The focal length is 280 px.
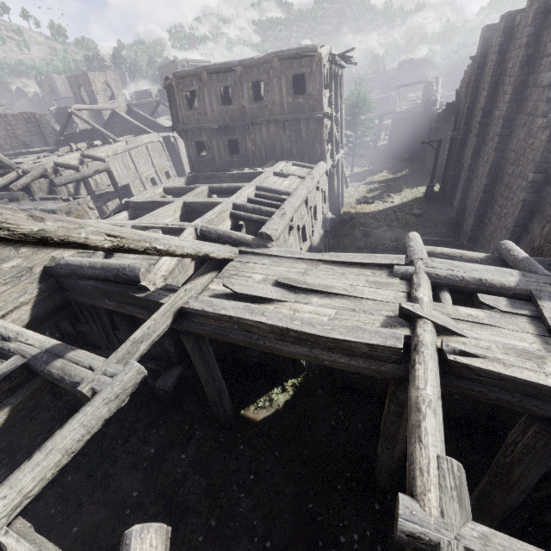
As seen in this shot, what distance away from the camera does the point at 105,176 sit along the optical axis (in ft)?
78.1

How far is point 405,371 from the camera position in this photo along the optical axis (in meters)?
4.53

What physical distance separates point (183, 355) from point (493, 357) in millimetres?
6958

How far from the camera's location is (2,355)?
5371 mm

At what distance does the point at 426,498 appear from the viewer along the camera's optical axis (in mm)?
2758

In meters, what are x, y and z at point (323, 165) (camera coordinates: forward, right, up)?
(13.88, 2.41, 5.53)

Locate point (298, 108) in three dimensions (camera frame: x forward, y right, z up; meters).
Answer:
(15.30, 1.27, 9.25)

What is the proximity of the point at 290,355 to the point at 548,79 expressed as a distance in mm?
13746

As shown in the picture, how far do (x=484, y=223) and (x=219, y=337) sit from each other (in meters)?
15.9

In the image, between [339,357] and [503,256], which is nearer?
[339,357]

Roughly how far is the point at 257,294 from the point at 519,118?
48.0 feet

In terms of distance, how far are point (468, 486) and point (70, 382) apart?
9603 millimetres

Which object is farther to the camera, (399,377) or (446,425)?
(446,425)

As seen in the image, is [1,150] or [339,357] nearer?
[339,357]

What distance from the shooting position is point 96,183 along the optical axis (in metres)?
23.0

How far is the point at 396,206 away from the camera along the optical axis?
23953 mm

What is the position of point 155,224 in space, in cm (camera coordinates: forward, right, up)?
(846, -369, 157)

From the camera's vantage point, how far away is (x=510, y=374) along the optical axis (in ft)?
12.5

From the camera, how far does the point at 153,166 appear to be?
28703mm

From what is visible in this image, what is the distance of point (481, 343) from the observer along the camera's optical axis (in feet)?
14.6

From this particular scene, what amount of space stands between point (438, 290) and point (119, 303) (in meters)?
7.37

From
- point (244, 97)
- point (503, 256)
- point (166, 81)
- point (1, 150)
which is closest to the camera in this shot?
point (503, 256)

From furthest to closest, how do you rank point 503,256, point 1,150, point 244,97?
point 1,150, point 244,97, point 503,256
